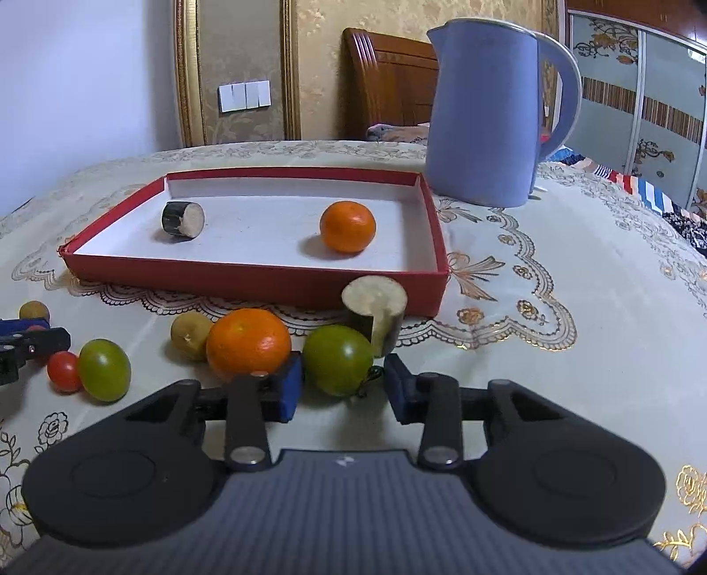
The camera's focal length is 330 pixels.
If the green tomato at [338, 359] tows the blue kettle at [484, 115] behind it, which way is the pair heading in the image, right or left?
Left.

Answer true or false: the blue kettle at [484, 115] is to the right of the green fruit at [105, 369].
True.

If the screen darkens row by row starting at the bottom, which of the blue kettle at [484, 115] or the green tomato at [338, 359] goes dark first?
The green tomato.

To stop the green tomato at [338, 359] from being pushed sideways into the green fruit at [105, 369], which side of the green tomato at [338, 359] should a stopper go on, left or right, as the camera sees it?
Left.

